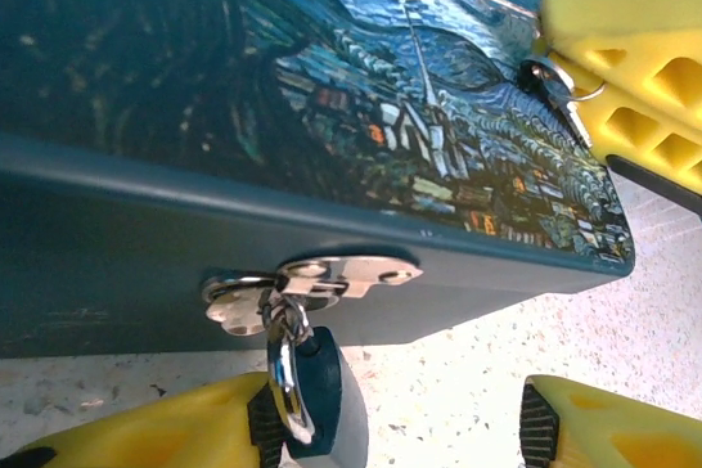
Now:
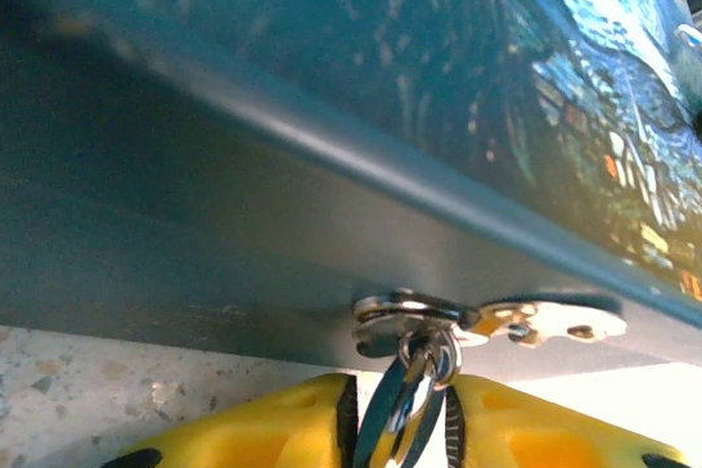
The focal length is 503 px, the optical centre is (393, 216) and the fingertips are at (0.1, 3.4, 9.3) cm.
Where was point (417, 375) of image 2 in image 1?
[276, 340]
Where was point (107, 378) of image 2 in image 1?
[1, 385]
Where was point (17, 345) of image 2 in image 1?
out of view
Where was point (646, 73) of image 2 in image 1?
[449, 42]
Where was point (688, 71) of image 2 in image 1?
[519, 30]
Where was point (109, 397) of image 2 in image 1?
[6, 401]
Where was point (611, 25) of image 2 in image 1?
[403, 4]
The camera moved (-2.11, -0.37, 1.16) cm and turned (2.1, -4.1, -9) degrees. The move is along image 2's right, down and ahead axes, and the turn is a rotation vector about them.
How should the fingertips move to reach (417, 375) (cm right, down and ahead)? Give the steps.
In image 1: (276, 340)
Lens distortion: small
With the camera's turn undone = (276, 340) rotated by (-2.1, 4.1, 9) degrees = (293, 341)
Parallax in x = 293 - 417 = -124 px
Pixels from centre = 293 - 393 = -100 px
Depth = (focal length * move right - pixels from centre * move ahead) / parallax = (503 * (-2.11) - (-100) * 1.16) / (-124) = (-1061.33 - (-116)) / (-124) = -945.33 / (-124) = 7.6 cm
Right of the camera = (x - centre x) * depth / focal length = (417 - 393) * 7.6 / 503 = 0.4 cm
Down from the camera = (y - centre y) * depth / focal length = (375 - 216) * 7.6 / 503 = 2.4 cm
Offset = (right, down, depth) - fingertips = (0.4, 2.4, 7.6) - (0.1, 3.4, 9.3) = (0.3, -1.0, -1.7) cm
Between the fingers? maybe
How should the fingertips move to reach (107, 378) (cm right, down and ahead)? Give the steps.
In image 1: (1, 385)
Lens distortion: small
With the camera's turn undone = (1, 385) rotated by (-2.1, 4.1, 9) degrees = (31, 338)
Parallax in x = 31 - 107 = -76 px
Pixels from centre = 31 - 393 = -362 px
Depth = (focal length * move right - pixels from centre * move ahead) / parallax = (503 * (-2.11) - (-362) * 1.16) / (-76) = (-1061.33 - (-419.92)) / (-76) = -641.41 / (-76) = 8.4 cm
Right of the camera = (x - centre x) * depth / focal length = (107 - 393) * 8.4 / 503 = -4.8 cm
Down from the camera = (y - centre y) * depth / focal length = (378 - 216) * 8.4 / 503 = 2.7 cm
Offset = (right, down, depth) - fingertips = (-4.8, 2.7, 8.4) - (0.1, 3.4, 9.3) = (-4.9, -0.7, -0.9) cm
Between the fingers? maybe
